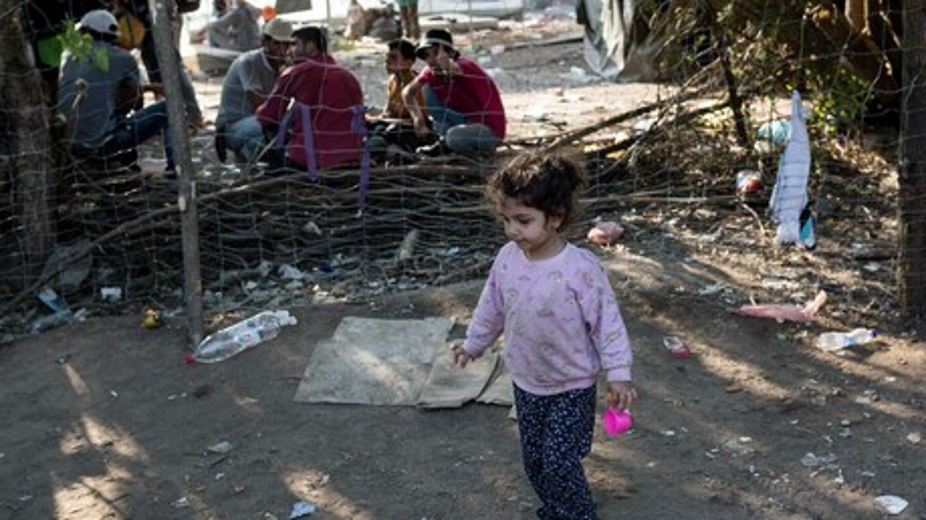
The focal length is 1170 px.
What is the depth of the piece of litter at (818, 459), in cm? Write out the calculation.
Edge pixels: (800, 459), (835, 461)
Real size ~ 12.0 cm
Apparent size = sqrt((835 - 800)**2 + (461 - 459)**2) = 35 px
Depth = focal length * real size / apparent size = 1170 * 12.0 / 35 = 401.1 cm
